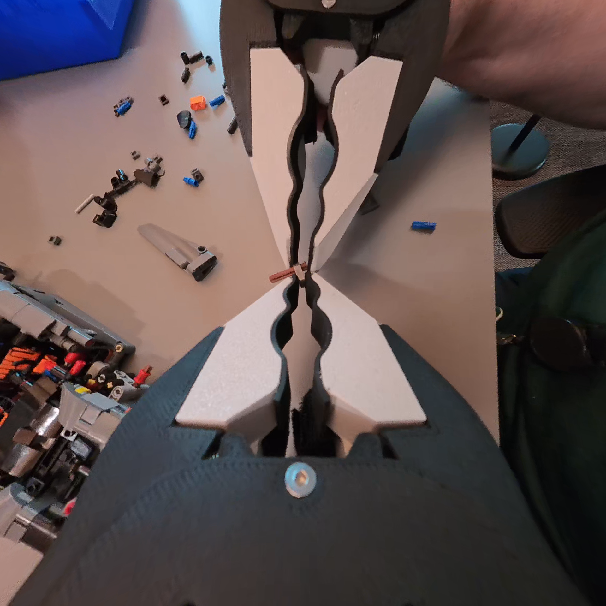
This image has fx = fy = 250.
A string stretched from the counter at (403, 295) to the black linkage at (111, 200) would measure 11 inches.
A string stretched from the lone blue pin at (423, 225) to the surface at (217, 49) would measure 12 inches.
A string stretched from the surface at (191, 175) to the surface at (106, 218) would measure 3 inches.
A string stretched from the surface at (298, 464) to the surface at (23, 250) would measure 13 inches.
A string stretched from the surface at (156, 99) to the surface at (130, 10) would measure 6 inches.
